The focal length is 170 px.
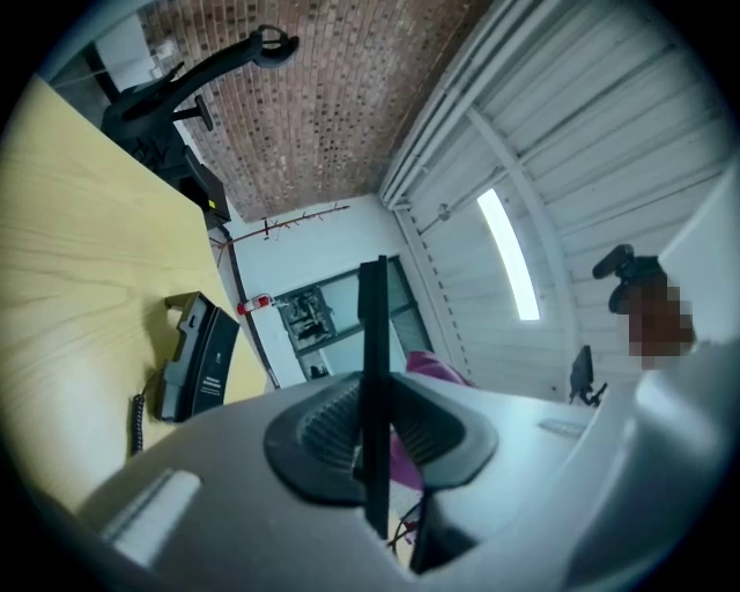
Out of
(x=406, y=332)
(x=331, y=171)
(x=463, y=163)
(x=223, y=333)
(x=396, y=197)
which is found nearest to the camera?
(x=223, y=333)

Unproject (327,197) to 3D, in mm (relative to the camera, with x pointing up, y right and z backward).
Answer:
(1331, -590, -2168)

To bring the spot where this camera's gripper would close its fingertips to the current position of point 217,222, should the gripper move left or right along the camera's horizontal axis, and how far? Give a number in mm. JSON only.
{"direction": "left", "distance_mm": 1114}

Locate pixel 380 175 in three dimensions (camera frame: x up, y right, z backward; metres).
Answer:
(1.602, 0.131, -2.075)

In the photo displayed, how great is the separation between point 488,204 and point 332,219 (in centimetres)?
193.7

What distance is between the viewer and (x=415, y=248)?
245.3 cm

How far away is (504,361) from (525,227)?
5.027 ft

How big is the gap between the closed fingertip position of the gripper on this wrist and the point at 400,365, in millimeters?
2727

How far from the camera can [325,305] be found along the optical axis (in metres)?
2.375

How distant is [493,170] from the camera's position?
1.174 m

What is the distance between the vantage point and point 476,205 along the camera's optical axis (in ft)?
4.862

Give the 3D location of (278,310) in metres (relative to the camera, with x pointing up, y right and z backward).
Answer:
(-0.201, -1.186, -2.076)

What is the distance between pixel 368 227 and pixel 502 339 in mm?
2284

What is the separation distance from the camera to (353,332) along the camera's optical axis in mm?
2415

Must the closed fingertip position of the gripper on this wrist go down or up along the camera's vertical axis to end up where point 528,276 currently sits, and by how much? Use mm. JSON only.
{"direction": "up", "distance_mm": 181}

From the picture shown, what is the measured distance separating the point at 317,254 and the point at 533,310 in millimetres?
2362

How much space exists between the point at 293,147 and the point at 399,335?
2655 millimetres

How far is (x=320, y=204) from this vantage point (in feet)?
7.444

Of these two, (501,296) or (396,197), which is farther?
(396,197)

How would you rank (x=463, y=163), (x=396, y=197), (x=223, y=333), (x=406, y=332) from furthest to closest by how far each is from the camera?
(x=406, y=332)
(x=396, y=197)
(x=463, y=163)
(x=223, y=333)

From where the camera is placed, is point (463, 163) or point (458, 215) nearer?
point (463, 163)

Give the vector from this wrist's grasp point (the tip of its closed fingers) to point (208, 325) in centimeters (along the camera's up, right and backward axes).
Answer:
(0.6, -25.5, -9.8)

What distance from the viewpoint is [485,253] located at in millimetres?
1615

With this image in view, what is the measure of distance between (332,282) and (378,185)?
157.8cm

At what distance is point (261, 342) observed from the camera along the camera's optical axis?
1.947 m

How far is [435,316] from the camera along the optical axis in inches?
96.30

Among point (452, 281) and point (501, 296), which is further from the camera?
point (452, 281)
